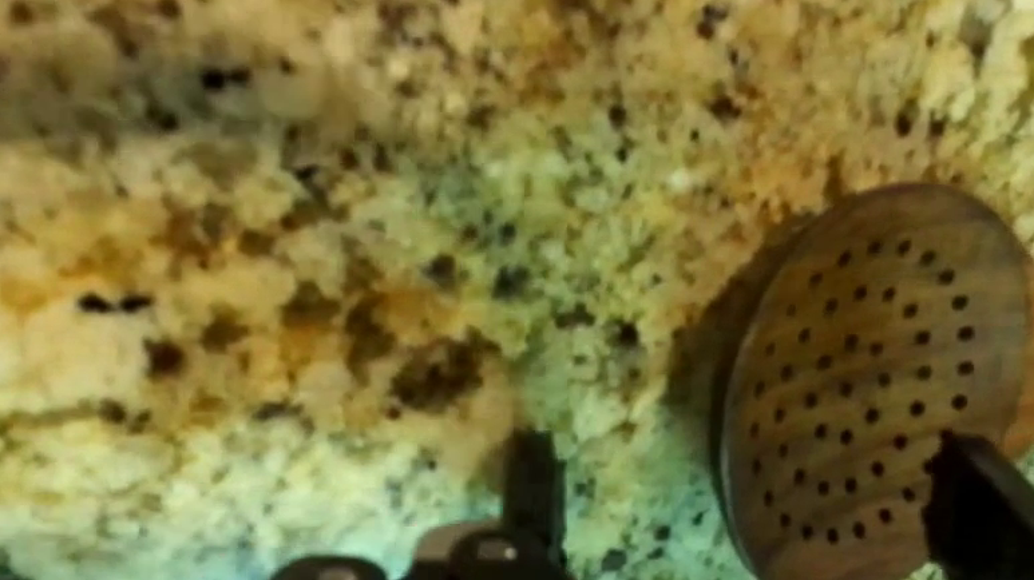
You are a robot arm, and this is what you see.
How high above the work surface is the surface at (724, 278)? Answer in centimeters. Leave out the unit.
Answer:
0.0
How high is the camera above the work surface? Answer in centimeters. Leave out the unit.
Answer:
14.4
